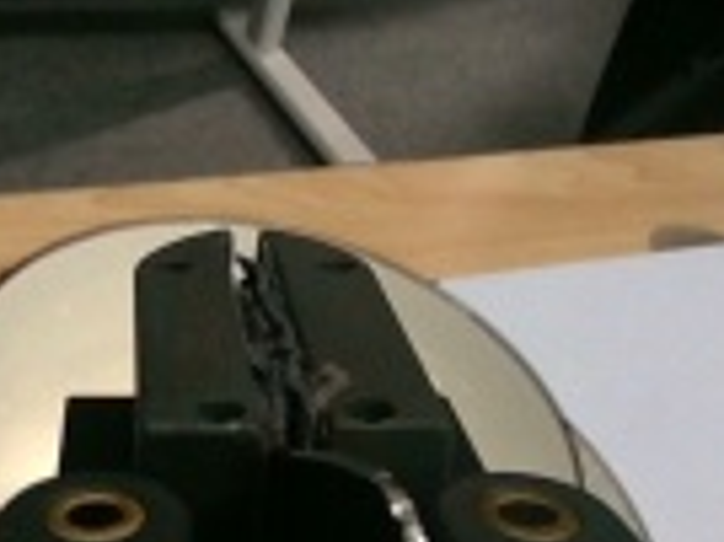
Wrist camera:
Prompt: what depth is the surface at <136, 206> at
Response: 40.8 centimetres

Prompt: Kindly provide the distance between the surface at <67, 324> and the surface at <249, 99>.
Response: 157.0 centimetres

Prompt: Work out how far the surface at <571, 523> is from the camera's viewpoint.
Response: 7.7 centimetres

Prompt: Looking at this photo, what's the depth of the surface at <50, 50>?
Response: 172.8 centimetres

